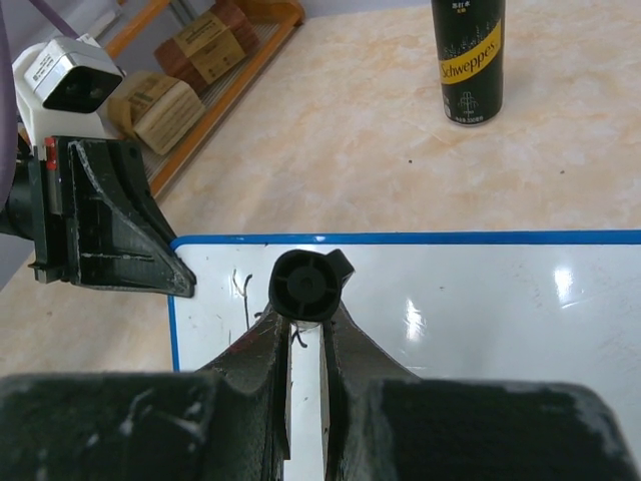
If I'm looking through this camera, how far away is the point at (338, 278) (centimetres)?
Depth: 8.0 centimetres.

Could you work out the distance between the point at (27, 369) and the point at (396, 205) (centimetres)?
Straight line: 47.7 centimetres.

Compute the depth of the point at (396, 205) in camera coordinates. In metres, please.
Somewhere near 0.387 metres.

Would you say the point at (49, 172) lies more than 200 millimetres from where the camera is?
Yes.

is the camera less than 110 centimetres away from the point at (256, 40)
Yes.

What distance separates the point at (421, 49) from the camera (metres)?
It's roughly 0.496 metres from the lens.

